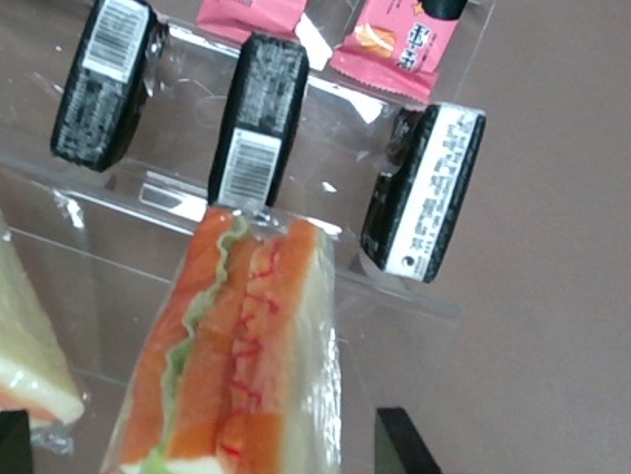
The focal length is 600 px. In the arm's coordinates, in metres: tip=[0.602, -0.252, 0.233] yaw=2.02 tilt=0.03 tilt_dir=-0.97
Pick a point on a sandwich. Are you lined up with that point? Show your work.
Sandwich: at (232, 380)
Spot straight below the gripper: (208, 415)
Gap right in the image ≈ 0.007 m
Gap up in the image ≈ 0.007 m
Image right, in the arm's axes = (cos(yaw), sin(yaw)) = (cos(2.02), sin(2.02)) = (-0.434, 0.901)
Image up, in the arm's axes = (-sin(yaw), cos(yaw)) = (-0.901, -0.434)
Move = gap right × image right + gap up × image up = 0.007 × (-0.434, 0.901) + 0.007 × (-0.901, -0.434) = (-0.009, 0.003) m
Goal = tip + move = (0.602, -0.252) + (-0.009, 0.003) = (0.593, -0.249) m
Distance to move = √((-0.009)² + 0.003²) = 0.009 m
Lined up (within 0.02 m)? 0.009 < 0.02, so yes
